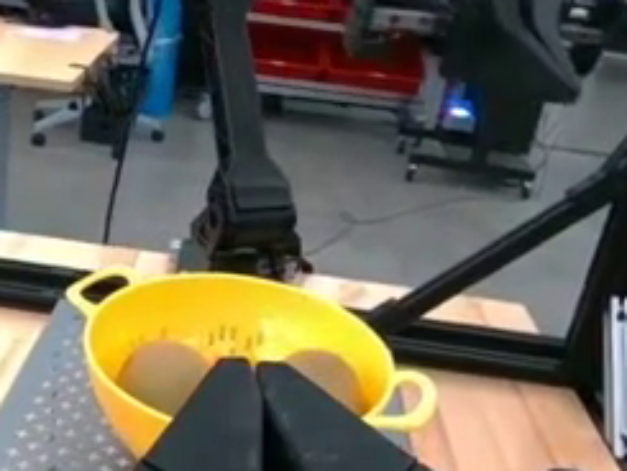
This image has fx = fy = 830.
In camera coordinates, the surface at <551, 42> has a depth of 19.6 inches.
Between the surface at <167, 111> and the surface at <525, 62>, the lens is nearest to the surface at <525, 62>.
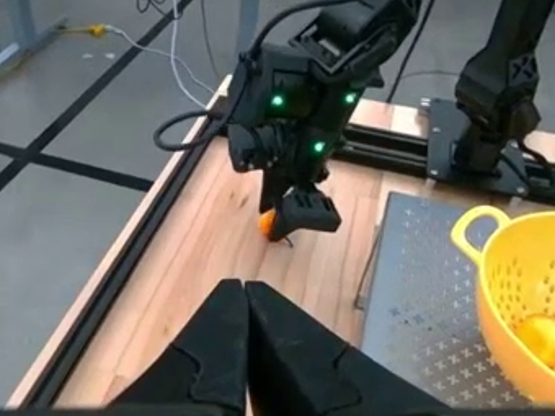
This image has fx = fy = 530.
In camera coordinates, the surface at <426, 162> has a depth of 30.1 inches.
Between the surface at <92, 115> and the surface at <487, 362>, the lens is nearest to the surface at <487, 362>.
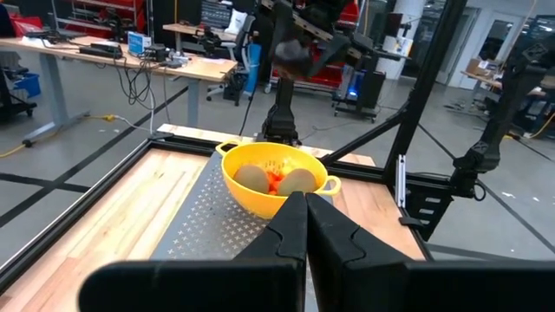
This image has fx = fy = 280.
In camera coordinates, the surface at <67, 126> has a depth of 102.5 inches.
Between the surface at <101, 174> and the surface at <131, 118>, the lens is nearest to the surface at <101, 174>.
